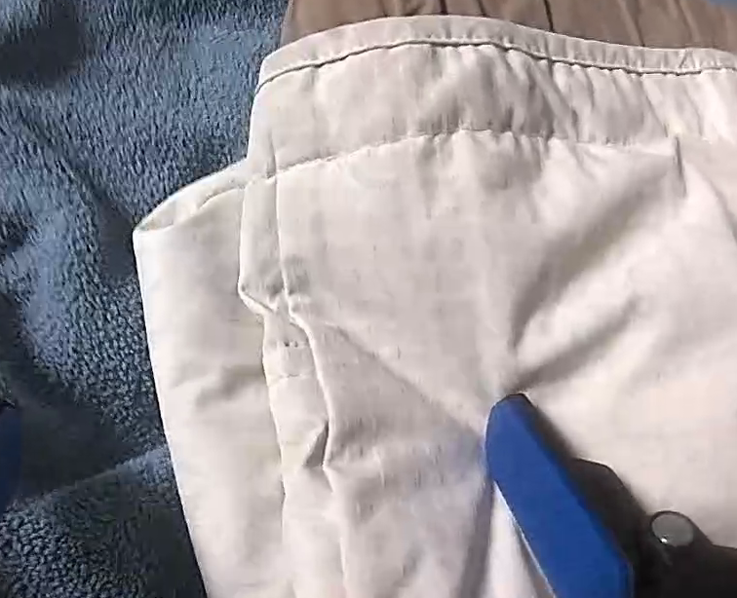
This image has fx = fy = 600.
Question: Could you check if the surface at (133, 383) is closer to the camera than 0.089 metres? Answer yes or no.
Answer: no

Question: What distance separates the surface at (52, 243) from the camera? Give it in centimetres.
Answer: approximately 13.0 centimetres

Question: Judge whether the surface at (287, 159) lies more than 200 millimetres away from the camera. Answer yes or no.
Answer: no

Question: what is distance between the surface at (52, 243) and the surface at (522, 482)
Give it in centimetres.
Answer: approximately 11.7 centimetres

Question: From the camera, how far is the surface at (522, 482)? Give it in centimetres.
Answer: approximately 10.1 centimetres

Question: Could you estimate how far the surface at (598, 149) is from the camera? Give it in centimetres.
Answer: approximately 12.6 centimetres

